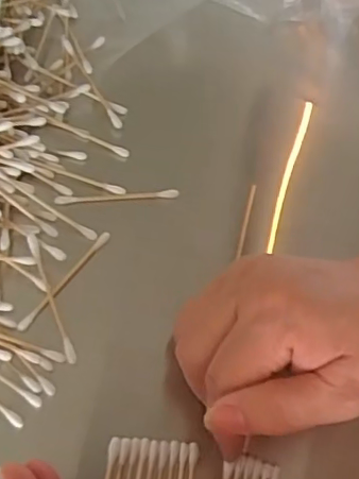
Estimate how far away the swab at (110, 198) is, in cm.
35.1
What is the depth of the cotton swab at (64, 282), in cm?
32.3
